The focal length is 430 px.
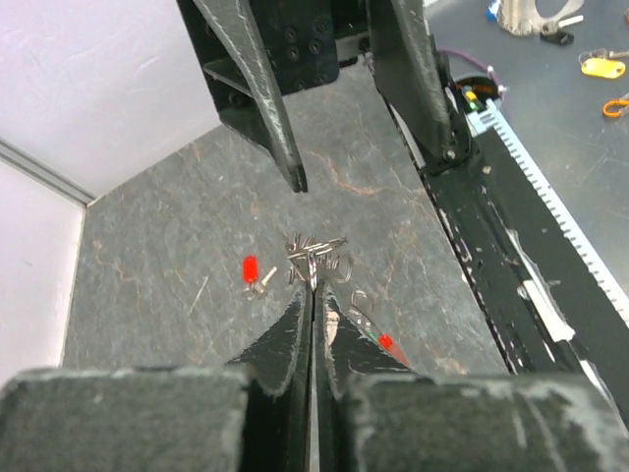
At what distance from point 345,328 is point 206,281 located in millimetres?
617

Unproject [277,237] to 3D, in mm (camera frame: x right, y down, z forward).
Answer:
(-57, 2, 661)

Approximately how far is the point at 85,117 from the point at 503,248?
81.1cm

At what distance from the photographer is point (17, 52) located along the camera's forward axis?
2.408ft

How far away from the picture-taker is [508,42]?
2.053 feet

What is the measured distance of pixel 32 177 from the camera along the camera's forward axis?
0.915 m

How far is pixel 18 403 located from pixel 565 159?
22.82 inches

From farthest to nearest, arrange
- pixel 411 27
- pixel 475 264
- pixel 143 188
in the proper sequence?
pixel 143 188 > pixel 475 264 > pixel 411 27

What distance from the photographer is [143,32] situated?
74.6 centimetres

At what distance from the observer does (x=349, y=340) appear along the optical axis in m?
0.094

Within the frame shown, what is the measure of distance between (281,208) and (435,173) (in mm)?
247

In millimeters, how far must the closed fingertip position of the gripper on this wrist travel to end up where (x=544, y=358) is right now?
369

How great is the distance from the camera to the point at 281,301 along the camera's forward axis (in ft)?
1.978

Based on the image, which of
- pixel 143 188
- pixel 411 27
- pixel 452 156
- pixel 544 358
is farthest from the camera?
pixel 143 188

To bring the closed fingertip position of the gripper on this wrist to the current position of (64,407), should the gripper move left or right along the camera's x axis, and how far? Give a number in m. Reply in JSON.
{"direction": "left", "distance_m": 0.019}

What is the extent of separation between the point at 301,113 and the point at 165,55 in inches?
10.83

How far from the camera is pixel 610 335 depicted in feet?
1.312

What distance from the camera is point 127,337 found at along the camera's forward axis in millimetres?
715

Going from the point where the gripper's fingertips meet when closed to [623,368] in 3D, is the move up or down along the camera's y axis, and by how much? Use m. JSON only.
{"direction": "down", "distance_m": 0.103}

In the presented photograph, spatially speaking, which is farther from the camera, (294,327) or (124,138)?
(124,138)

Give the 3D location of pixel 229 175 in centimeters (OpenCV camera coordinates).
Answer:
(-15.7, -11.2, 78.8)

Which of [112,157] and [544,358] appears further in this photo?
[112,157]

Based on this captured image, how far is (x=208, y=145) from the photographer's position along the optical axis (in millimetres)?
866

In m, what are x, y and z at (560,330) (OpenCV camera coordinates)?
(0.249, 0.096, 0.422)

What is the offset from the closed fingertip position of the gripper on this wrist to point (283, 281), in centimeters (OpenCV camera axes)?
(-4.5, 4.7, 46.7)

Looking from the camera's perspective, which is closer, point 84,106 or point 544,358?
point 544,358

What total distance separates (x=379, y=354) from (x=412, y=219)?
49.4 cm
